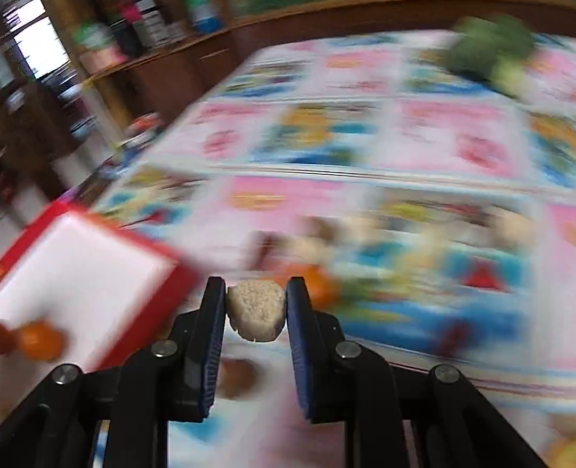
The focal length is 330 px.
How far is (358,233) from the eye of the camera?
23.2 cm

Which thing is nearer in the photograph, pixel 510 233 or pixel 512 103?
pixel 510 233

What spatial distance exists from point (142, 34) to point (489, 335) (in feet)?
6.247

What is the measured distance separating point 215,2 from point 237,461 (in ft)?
5.066

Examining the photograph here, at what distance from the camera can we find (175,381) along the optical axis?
0.234 feet

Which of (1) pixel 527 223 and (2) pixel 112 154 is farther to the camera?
(2) pixel 112 154

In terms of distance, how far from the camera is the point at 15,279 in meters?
0.286

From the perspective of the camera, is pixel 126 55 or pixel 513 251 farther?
pixel 126 55

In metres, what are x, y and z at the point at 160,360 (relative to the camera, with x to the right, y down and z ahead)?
(-0.031, 0.032, 0.073)

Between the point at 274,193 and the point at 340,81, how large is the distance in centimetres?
23.1

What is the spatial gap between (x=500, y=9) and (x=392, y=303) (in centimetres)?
118.3

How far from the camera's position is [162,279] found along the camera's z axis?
0.647ft

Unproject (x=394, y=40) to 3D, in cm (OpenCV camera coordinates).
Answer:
(17.7, -29.8, 43.5)

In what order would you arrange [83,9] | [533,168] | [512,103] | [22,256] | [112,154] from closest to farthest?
[533,168] → [512,103] → [22,256] → [83,9] → [112,154]

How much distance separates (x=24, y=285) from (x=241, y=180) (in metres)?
0.272

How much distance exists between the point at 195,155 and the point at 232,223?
5.64 inches

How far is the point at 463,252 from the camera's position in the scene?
0.194m

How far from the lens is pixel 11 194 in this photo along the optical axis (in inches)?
109.15

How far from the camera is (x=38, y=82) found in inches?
96.81

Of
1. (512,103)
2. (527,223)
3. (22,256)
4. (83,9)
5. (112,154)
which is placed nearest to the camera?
(527,223)

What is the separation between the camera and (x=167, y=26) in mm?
1387

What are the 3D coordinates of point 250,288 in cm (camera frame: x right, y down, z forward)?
(-1.4, 2.0, 12.1)

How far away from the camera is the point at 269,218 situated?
26.9 centimetres
